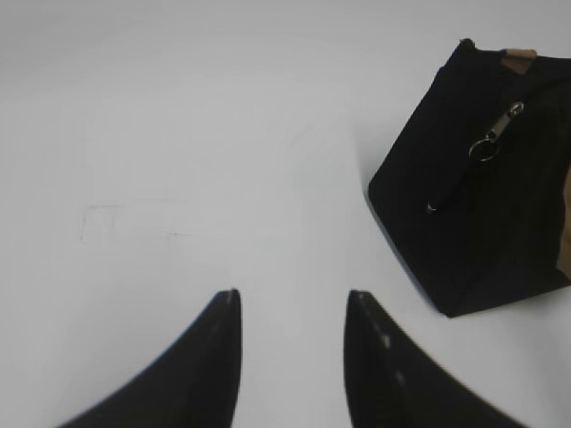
What's the z-distance of the spot at pixel (308, 301) from the camera?
Roughly 12.5 inches.
What's the z-distance of the spot at pixel (436, 201) from the camera?
Roughly 11.9 inches.
What's the z-distance of the spot at pixel (397, 252) from the camera?
Roughly 13.7 inches.
What's the z-distance of the spot at pixel (483, 427) from the camera?
Roughly 2.6 inches.
What's the z-distance of the spot at pixel (105, 282) from the camera?
Roughly 12.4 inches.
